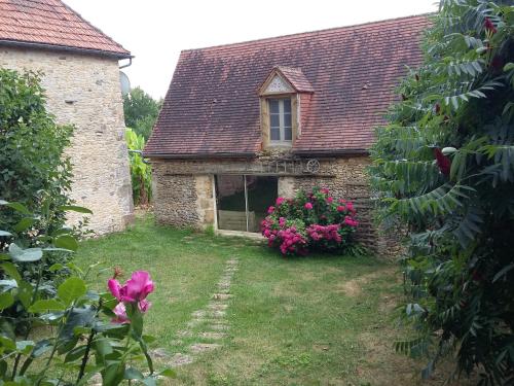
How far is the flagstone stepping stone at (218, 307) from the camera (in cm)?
814.8
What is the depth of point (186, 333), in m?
6.906
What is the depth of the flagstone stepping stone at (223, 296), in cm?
865.6
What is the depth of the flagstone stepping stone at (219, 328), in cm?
715.2
